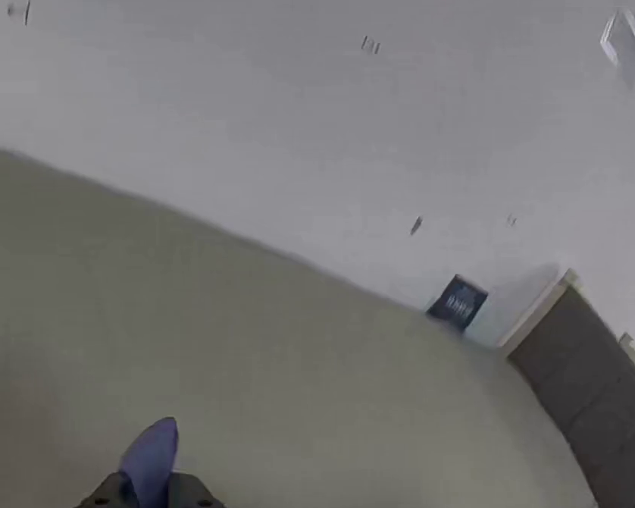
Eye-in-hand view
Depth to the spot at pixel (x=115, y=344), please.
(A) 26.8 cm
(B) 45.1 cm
(B)
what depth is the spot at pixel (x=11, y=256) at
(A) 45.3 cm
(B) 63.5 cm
(A)
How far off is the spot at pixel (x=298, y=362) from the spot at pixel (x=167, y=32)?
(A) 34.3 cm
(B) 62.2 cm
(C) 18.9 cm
(B)
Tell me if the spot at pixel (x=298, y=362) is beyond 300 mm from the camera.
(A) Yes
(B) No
(A)
